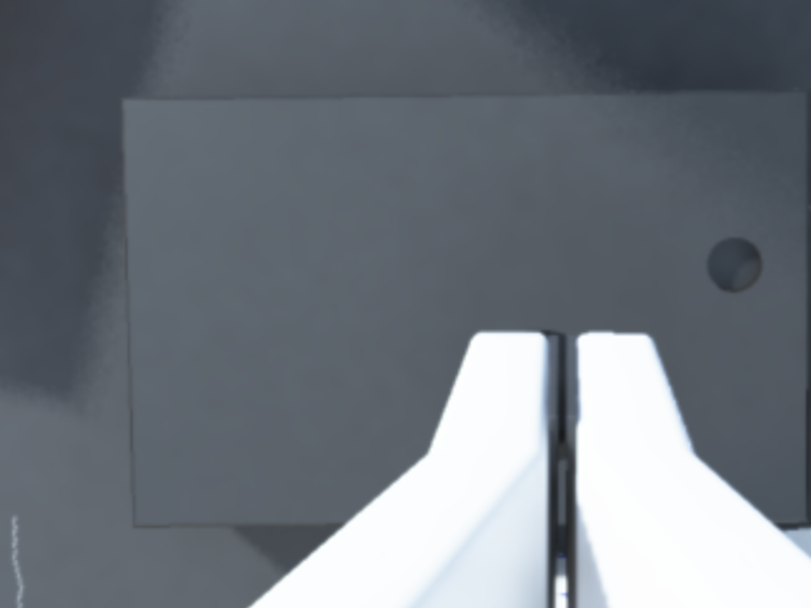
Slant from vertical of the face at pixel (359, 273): 90°
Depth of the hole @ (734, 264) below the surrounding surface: 0.3 cm
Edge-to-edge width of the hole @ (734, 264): 0.7 cm
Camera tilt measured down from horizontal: 80°
